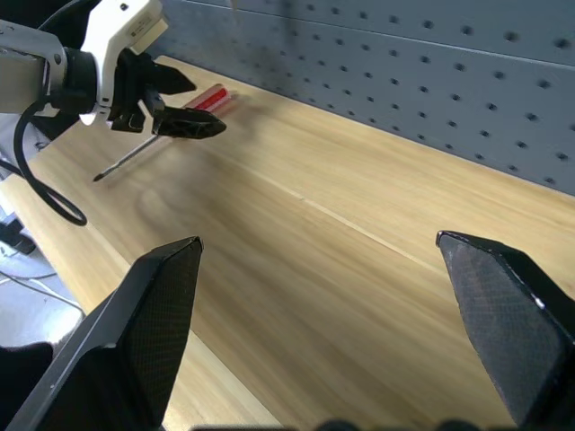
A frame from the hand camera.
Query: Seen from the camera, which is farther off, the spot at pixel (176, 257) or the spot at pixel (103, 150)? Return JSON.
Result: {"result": "spot at pixel (103, 150)"}
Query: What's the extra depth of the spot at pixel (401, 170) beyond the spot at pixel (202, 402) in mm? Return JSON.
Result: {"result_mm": 62}
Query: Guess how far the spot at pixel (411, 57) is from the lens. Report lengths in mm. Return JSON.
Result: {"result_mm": 248}
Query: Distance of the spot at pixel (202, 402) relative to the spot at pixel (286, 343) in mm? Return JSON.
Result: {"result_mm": 68}
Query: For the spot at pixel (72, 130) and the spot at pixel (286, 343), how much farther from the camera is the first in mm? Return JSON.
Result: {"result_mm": 241}
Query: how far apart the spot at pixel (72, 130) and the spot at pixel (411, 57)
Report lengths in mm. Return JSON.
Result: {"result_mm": 453}
